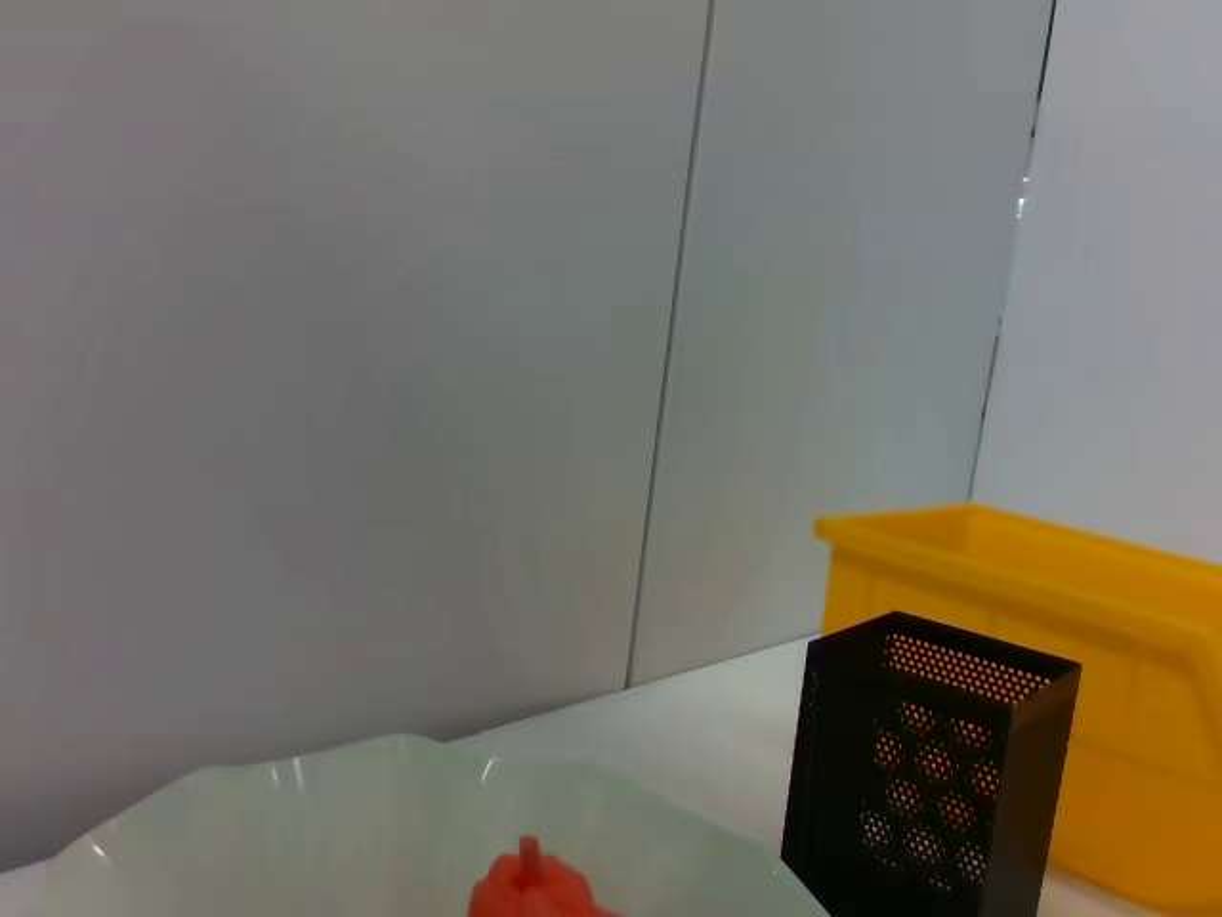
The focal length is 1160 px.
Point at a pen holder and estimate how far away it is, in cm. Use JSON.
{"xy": [927, 795], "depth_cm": 37.9}
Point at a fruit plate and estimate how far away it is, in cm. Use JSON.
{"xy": [287, 820], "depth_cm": 37.4}
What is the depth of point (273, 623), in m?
0.478
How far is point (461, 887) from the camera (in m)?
0.392
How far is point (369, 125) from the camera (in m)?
0.462
